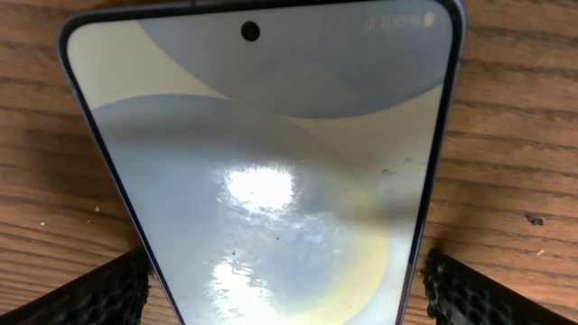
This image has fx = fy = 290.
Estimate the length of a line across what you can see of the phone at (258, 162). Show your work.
Actual span ≈ 8.4 cm
Edge pixels: (106, 162), (435, 162)
Span in pixels = 435 - 106 = 329 px
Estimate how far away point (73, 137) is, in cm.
7.3
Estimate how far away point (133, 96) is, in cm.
6.6
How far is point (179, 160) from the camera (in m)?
0.08
